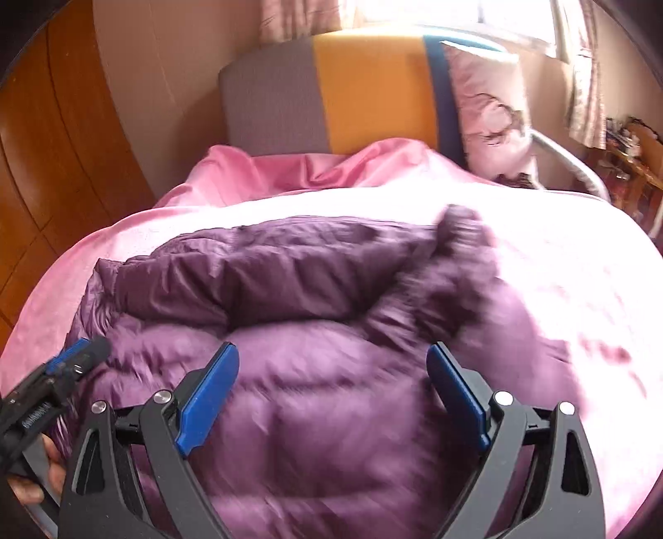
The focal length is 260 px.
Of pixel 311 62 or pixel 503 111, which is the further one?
pixel 311 62

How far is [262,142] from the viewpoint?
826mm

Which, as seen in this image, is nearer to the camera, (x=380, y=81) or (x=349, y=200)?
(x=349, y=200)

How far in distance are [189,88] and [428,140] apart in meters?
1.14

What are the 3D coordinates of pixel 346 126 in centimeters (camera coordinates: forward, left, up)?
(77.3, -5.9, 51.5)

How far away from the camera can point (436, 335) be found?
0.13 metres

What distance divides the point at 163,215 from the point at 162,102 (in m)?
1.05

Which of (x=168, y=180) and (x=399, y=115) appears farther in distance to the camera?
(x=168, y=180)

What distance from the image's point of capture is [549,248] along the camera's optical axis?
225 millimetres

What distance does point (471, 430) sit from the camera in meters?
0.06

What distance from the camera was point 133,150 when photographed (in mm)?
1069

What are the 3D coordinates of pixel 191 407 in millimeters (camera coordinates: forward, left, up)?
(67, 45, -43)

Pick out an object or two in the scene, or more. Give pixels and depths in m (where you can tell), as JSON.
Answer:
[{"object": "pale printed pillow", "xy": [485, 112], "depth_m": 0.581}, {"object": "jacket", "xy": [290, 290]}, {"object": "bedspread", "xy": [560, 248]}]

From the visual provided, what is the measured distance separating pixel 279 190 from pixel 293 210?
1.906 ft

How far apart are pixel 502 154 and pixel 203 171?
3.180 feet

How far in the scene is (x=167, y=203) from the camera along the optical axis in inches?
23.10

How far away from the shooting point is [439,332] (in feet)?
0.41

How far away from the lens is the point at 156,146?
1081 mm
